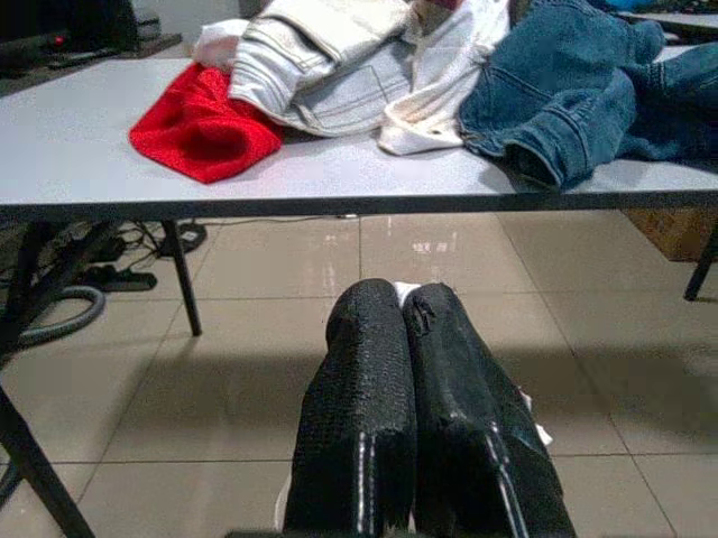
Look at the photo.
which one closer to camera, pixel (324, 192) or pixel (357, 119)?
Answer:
Pixel (324, 192).
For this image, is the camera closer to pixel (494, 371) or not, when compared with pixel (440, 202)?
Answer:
Yes.
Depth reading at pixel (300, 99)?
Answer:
43.4 centimeters.
